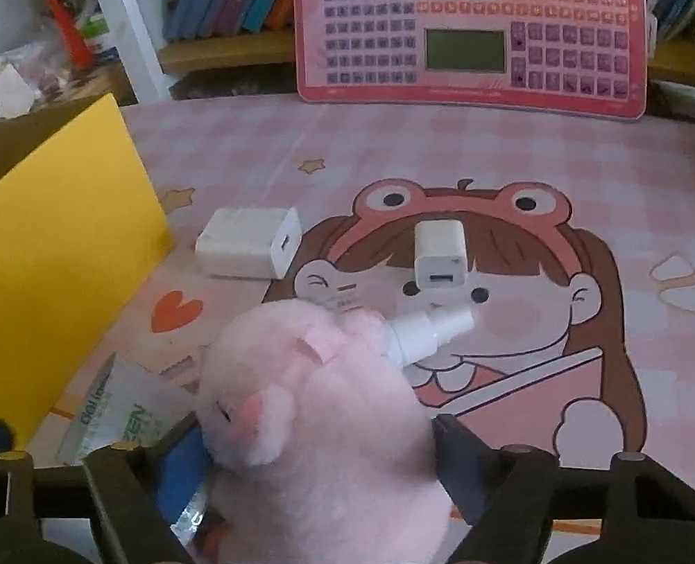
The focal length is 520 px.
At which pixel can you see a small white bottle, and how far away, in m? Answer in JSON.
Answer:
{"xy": [431, 332], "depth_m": 0.227}

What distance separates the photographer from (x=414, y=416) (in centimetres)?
12.1

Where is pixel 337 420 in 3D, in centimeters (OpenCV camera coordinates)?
(-0.2, 3.1, 11.2)

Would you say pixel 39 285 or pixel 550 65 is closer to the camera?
pixel 39 285

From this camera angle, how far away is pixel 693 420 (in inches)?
7.59

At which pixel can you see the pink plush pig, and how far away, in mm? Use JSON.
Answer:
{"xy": [316, 429], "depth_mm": 111}

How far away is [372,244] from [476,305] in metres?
0.079

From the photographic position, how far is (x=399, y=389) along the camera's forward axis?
0.402ft

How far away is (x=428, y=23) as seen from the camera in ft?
1.339

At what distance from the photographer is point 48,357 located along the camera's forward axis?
25.2cm

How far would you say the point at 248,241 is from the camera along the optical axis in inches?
11.49

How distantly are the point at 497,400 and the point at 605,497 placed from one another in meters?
0.148

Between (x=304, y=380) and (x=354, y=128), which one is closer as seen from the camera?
(x=304, y=380)

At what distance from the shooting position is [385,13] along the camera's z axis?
16.43 inches

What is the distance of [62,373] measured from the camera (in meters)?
0.263

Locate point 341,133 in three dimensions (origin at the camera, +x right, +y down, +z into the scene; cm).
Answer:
(-0.4, -12.4, 42.1)

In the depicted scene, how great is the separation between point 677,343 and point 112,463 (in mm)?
254

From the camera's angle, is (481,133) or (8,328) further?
(481,133)

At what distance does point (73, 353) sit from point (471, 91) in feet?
1.206

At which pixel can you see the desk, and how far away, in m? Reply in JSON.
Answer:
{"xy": [684, 395], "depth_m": 0.203}
